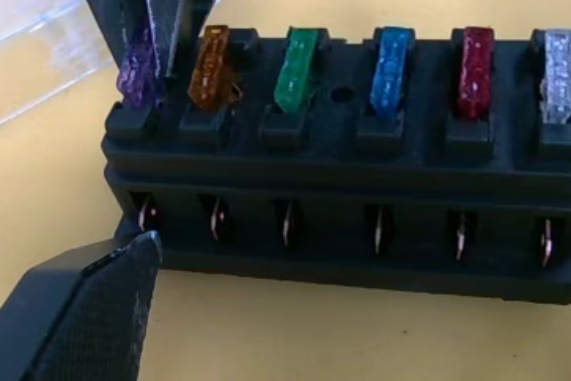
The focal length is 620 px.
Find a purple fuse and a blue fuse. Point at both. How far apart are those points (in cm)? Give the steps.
Purple fuse: pixel (142, 85), depth: about 11.3 cm
Blue fuse: pixel (394, 46), depth: about 11.3 cm
Difference across the image: about 4.6 cm
Depth difference = 11.3 - 11.3 = 0.0 cm
Total distance = sqrt(difference across the image^2 + depth difference^2) = sqrt(4.6^2 + 0.0^2) = 4.6 cm
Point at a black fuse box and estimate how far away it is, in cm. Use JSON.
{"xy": [417, 200], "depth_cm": 10.9}
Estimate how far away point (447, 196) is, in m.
0.109
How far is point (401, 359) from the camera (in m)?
0.115
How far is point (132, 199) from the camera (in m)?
0.120
